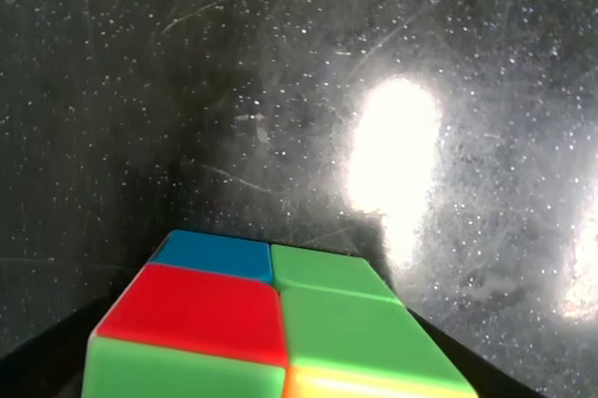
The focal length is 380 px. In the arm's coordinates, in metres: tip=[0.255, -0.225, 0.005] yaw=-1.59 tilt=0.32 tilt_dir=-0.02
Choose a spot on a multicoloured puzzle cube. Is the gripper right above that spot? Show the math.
Multicoloured puzzle cube: pixel (246, 320)
Where the gripper would land: (256, 304)
Offset right in the picture: about -0.001 m
Offset up in the picture: about 0.019 m, after correcting for the viewing angle (in raw pixels, the point is below the landing spot)
Picture right, in the arm's axes = (cos(yaw), sin(yaw)) = (cos(-1.59), sin(-1.59)) = (-0.019, -1.000)
Picture up, in the arm's axes = (-sin(yaw), cos(yaw)) = (1.000, -0.019)
Move = offset right * picture right + offset up * picture up = -0.001 * (-0.019, -1.000) + 0.019 * (1.000, -0.019) = (0.019, 0.001) m
Target = tip + move = (0.255, -0.225) + (0.019, 0.001) = (0.274, -0.224) m
Length of the move = sqrt(0.019^2 + 0.001^2) = 0.019 m
Lined up (within 0.02 m)? 0.019 < 0.02, so yes
